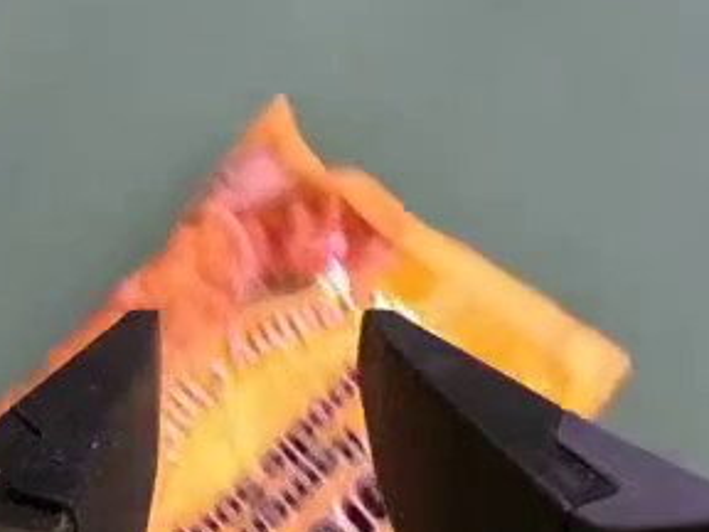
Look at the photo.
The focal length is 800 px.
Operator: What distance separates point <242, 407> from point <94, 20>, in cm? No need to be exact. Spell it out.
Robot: Sixteen centimetres.
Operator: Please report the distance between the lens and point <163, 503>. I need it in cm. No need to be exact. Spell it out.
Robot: Twenty centimetres.
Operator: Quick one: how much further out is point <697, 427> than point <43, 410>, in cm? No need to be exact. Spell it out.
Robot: Sixteen centimetres.
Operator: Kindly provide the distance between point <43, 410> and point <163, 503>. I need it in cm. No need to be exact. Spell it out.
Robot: Thirteen centimetres.
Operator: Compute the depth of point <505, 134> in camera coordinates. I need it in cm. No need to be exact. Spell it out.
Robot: Twenty-five centimetres.
